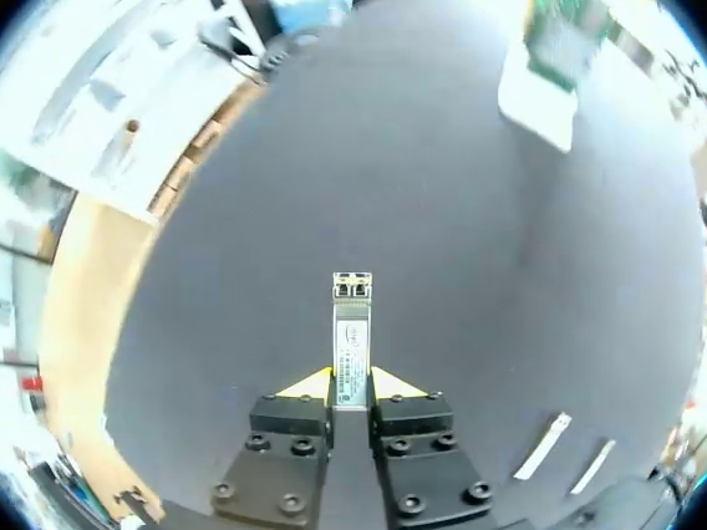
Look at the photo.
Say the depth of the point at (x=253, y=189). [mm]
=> 191 millimeters
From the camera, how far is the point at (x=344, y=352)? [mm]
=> 107 millimeters
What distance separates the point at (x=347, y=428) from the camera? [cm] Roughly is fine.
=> 15 centimeters
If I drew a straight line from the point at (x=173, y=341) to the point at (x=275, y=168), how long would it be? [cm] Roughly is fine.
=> 17 centimeters
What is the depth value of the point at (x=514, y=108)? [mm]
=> 176 millimeters
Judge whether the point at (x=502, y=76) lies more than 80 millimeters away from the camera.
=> yes
